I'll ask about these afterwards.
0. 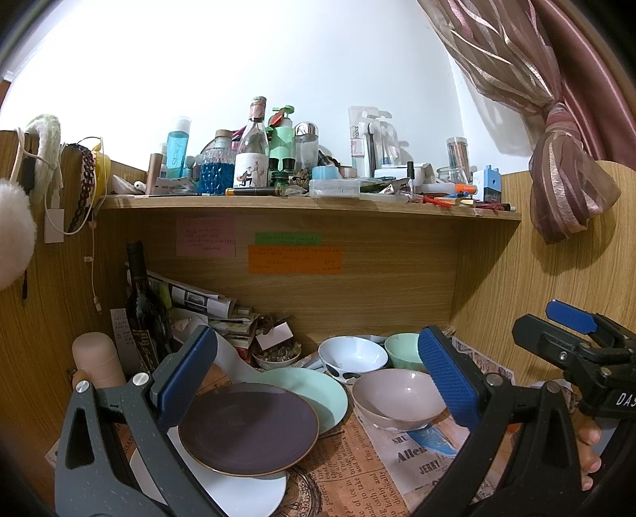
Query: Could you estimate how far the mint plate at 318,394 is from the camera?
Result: 39.0cm or so.
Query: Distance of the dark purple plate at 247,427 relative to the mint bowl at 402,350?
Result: The distance is about 39.1cm.
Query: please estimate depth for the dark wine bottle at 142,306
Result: Somewhere near 28.5cm.
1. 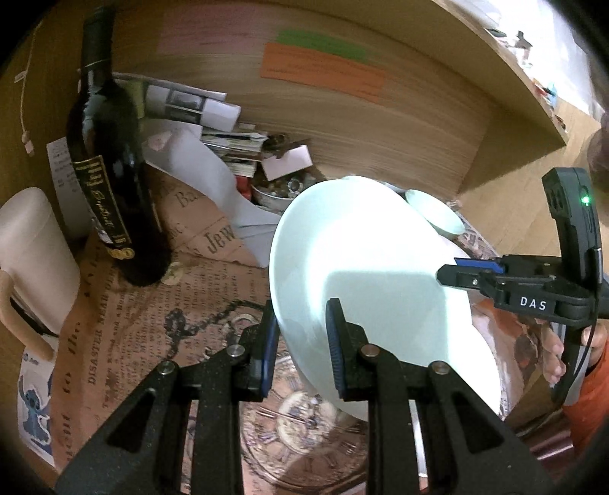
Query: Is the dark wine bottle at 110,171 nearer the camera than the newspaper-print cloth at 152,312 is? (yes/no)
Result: yes
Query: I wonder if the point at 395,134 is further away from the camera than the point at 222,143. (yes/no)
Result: yes
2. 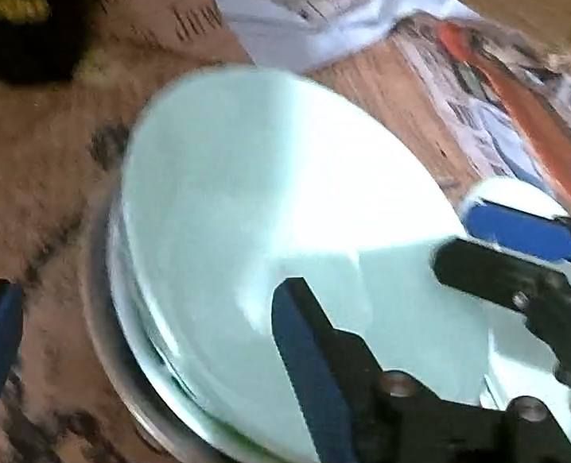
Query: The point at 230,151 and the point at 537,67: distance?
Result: Close to 59.2cm.
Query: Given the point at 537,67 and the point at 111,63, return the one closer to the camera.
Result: The point at 111,63.
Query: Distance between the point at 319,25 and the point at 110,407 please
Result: Roughly 32.9cm.
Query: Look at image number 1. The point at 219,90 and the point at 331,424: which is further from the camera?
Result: I think the point at 219,90.
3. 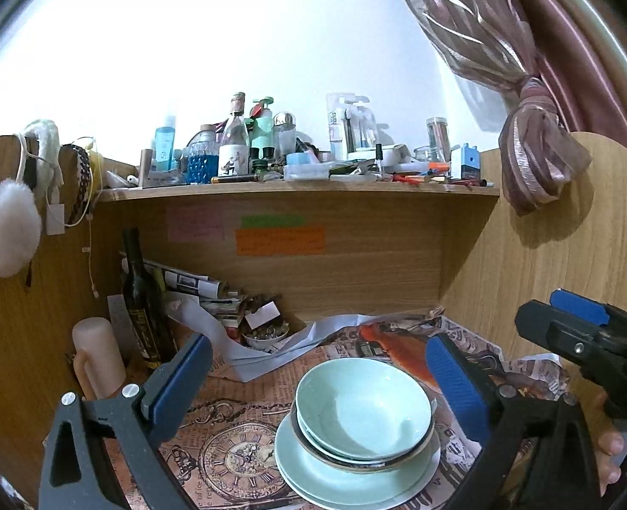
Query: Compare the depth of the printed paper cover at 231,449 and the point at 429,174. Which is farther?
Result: The point at 429,174, it's more distant.
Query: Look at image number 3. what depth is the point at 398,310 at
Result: About 64.5cm from the camera.
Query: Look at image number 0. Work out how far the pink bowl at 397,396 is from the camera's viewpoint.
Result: The pink bowl at 397,396 sits about 36.2cm away.
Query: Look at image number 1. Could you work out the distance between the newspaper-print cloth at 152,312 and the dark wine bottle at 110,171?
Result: It comes to 14.0cm.
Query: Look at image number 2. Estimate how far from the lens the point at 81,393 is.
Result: Its depth is about 15.3cm.
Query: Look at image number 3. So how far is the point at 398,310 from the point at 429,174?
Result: Somewhere around 38.2cm.
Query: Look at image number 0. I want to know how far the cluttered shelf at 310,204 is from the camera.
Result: Depth: 30.1cm.
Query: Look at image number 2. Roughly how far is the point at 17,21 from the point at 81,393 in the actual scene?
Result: It comes to 18.7cm.
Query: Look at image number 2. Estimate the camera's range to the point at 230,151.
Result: Depth: 16.8cm.
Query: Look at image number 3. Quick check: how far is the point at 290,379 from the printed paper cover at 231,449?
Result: It comes to 19.0cm.
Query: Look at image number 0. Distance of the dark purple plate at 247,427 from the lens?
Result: Roughly 27.5cm.
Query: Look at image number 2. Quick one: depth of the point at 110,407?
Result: It's about 15.5cm away.
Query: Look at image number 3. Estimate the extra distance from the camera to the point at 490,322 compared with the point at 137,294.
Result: by 8.4cm
